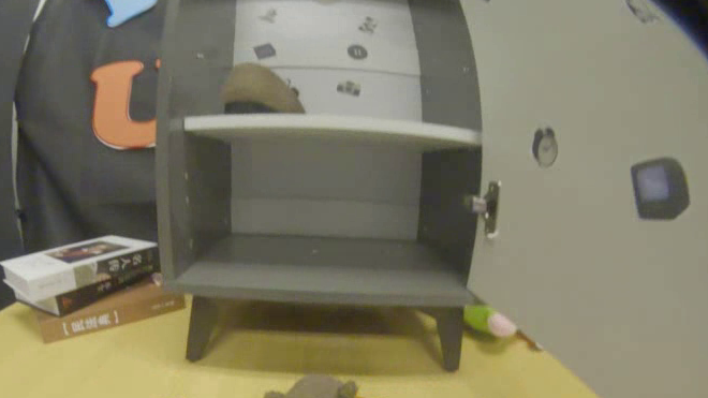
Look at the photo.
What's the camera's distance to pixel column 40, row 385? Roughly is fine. 22cm
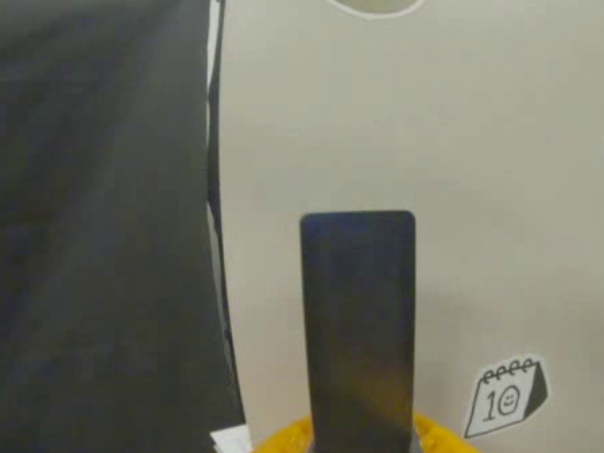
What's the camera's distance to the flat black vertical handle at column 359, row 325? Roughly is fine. 11cm
